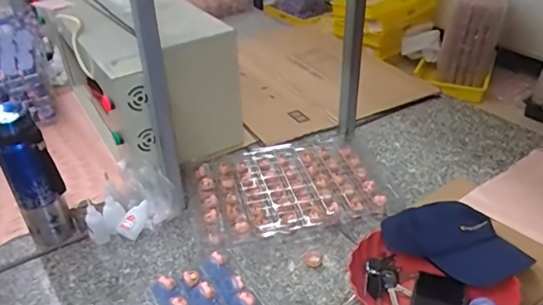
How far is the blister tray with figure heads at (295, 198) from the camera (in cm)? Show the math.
Opposite edges: (194, 205), (379, 168)
Physical size ≈ 39.5 cm
Apparent size = √((379 - 194)² + (205 - 168)²) = 189 px
Focal length ≈ 480 px
Depth = focal length × physical size / apparent size = 480 × 39.5 / 189 = 100.3 cm
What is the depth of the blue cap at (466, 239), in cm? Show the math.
Opposite edges: (396, 214), (525, 270)
Physical size ≈ 24.0 cm
Apparent size = √((525 - 396)² + (270 - 214)²) = 141 px
Depth = focal length × physical size / apparent size = 480 × 24.0 / 141 = 81.7 cm
